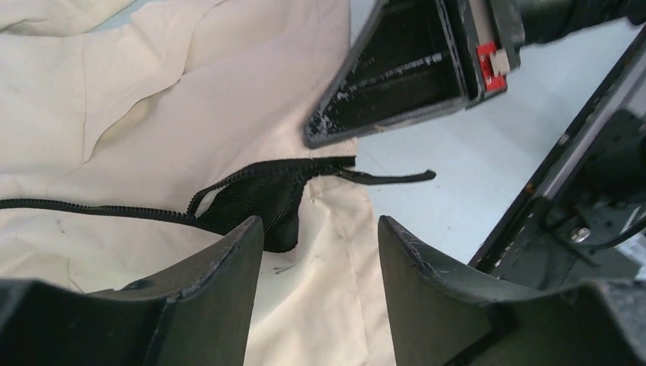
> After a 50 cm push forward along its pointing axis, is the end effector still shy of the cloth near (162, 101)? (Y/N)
N
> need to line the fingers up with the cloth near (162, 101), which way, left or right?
left
